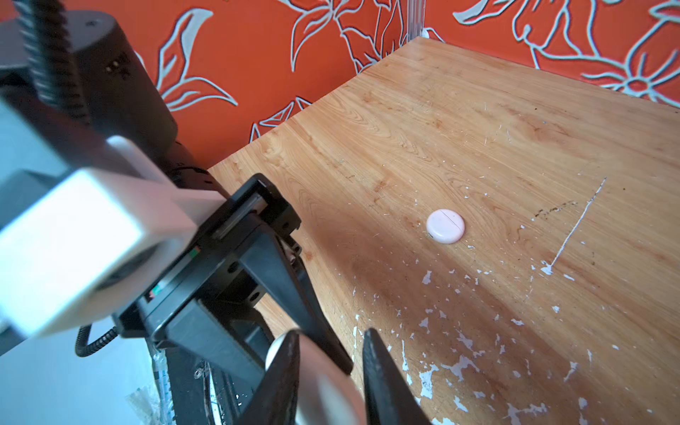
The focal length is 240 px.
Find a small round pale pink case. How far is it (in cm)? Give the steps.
Location: (444, 226)
Edge pixels: (445, 209), (445, 243)
Size in pixels = 243 - 209 = 34 px
Actual size: about 4.8 cm
Depth = focal length * actual size / size in pixels = 240 * 4.8 / 34 = 33.9 cm
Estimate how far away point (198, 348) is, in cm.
11.1
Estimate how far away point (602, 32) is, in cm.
42.6
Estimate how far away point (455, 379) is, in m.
0.26
